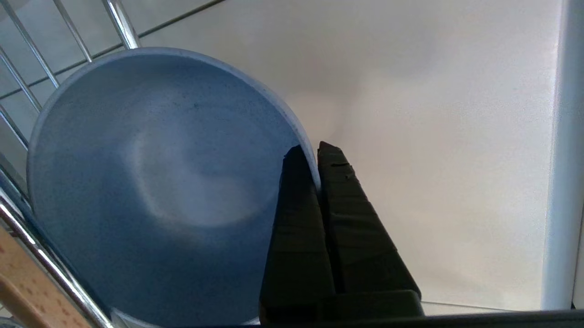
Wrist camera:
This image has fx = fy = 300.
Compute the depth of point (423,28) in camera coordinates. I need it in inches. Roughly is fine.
7 in
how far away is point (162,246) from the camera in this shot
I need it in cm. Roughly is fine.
16 cm
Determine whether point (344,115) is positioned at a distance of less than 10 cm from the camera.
no
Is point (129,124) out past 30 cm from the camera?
no
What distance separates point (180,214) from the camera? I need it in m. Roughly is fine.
0.17 m
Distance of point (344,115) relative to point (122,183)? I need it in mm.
148 mm
